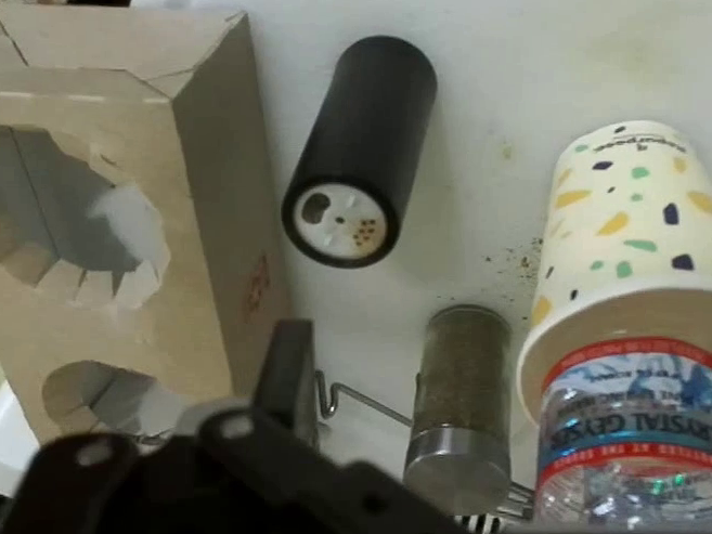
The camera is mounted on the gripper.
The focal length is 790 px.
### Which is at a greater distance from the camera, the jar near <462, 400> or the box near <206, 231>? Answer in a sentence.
The farther one is the jar.

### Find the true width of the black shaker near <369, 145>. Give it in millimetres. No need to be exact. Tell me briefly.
Probably around 36 mm.

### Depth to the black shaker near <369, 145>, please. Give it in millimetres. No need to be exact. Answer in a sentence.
The camera is 250 mm from the black shaker near <369, 145>.

